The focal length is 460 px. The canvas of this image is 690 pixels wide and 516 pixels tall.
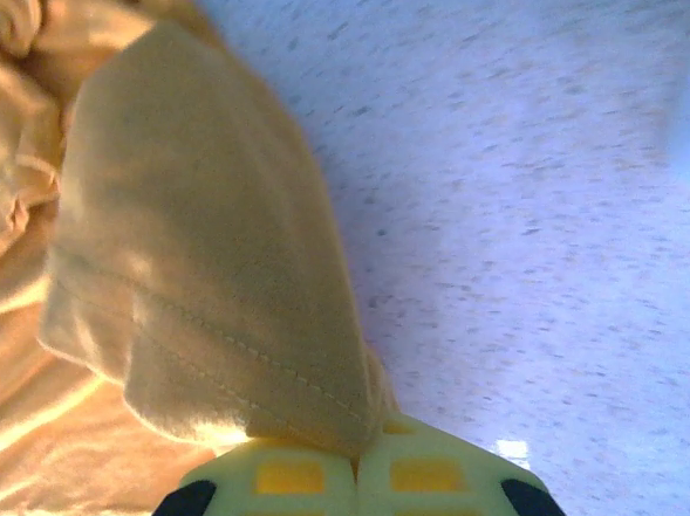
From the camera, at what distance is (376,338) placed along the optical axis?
0.240 meters

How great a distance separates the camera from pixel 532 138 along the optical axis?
0.718 ft

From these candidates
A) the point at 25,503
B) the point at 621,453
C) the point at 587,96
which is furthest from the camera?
the point at 25,503

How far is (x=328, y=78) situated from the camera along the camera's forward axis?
224 millimetres

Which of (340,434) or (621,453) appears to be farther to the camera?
(621,453)

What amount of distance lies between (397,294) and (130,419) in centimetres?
16.5

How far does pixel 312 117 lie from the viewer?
0.227 m

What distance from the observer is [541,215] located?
0.732ft

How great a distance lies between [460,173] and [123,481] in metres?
0.255

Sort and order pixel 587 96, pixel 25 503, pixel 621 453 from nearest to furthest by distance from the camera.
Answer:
pixel 587 96 → pixel 621 453 → pixel 25 503

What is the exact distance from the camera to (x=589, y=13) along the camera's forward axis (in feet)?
0.686

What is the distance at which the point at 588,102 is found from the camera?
8.43 inches

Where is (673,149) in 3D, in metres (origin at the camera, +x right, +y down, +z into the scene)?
(0.155, -0.052, 0.213)

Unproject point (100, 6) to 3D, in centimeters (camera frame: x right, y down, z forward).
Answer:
(-11.7, -12.0, 21.9)

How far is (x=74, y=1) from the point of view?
22.0 centimetres

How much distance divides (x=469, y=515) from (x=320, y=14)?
0.224 metres

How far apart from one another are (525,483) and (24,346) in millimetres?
276

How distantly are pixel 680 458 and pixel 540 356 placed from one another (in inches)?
3.57

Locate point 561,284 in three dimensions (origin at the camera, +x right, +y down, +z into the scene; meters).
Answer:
(0.108, 0.013, 0.227)

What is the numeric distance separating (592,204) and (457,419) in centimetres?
12.9

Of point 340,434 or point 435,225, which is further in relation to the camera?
point 435,225

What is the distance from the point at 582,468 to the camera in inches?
9.38
